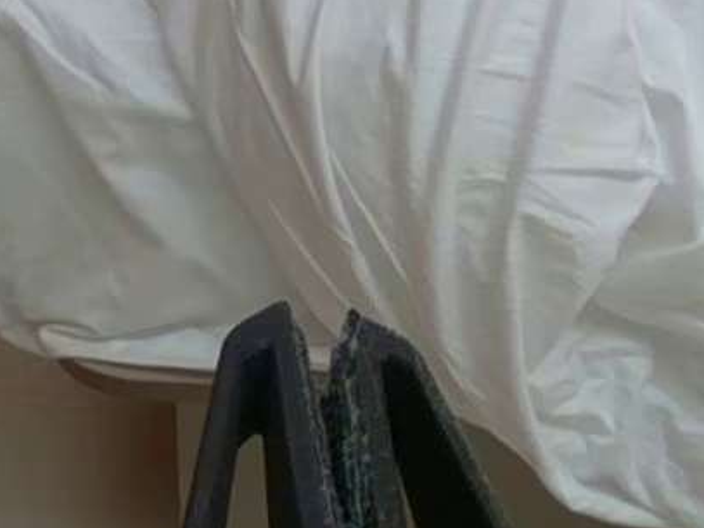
estimated 3D distance, pixel x=94, y=303 to pixel x=203, y=135 (cm) = 15
estimated depth of pixel x=94, y=303 (cm) = 77
pixel x=270, y=279 to pixel x=123, y=218 dist (cm) = 11
